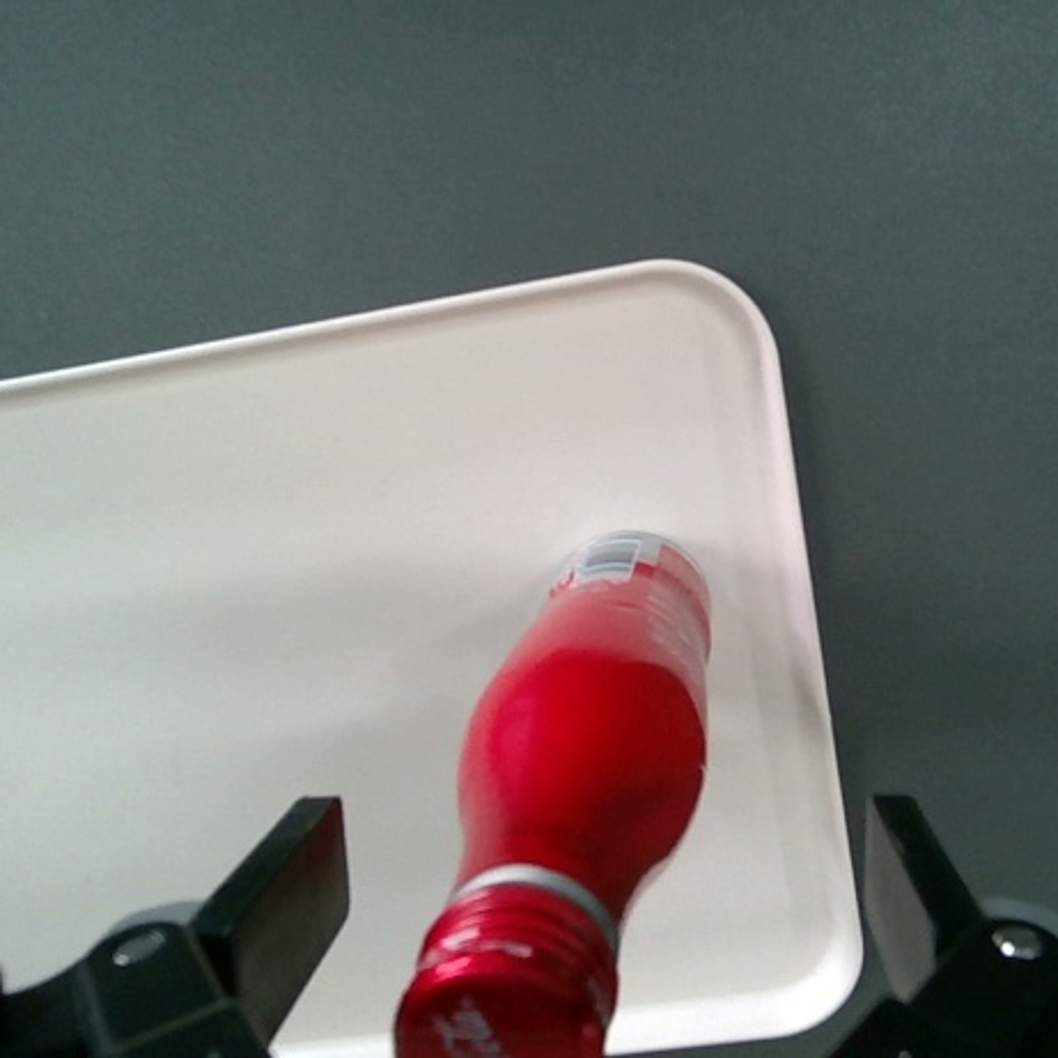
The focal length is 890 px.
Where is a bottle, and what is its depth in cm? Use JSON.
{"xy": [584, 742], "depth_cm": 14.4}
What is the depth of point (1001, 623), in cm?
28.6
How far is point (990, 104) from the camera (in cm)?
25.8
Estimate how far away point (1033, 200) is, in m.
0.26
